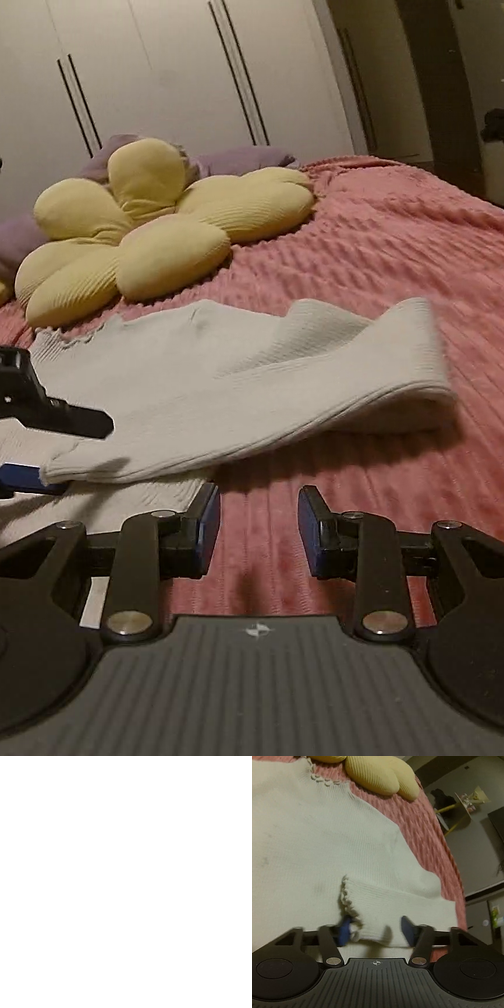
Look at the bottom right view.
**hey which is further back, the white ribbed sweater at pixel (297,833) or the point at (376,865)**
the point at (376,865)

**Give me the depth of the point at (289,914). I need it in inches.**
4.4 inches

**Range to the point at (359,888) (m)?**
0.170 meters

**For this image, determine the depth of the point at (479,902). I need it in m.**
1.119 meters

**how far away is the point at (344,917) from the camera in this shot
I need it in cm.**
14.3 centimeters

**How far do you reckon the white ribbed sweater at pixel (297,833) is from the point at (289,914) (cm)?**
9.1 centimeters

